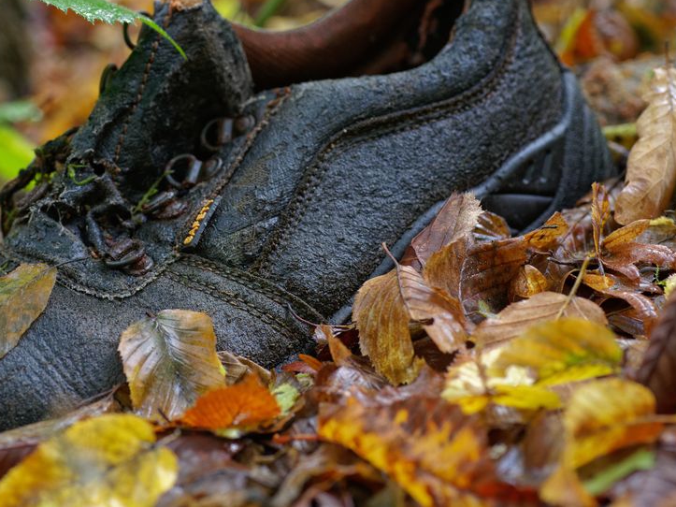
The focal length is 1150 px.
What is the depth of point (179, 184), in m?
0.386
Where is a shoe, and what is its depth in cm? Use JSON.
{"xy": [271, 173], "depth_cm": 36.9}
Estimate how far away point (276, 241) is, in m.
0.361
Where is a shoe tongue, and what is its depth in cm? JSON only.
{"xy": [167, 90], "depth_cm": 38.3}
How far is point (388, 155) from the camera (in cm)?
38.0
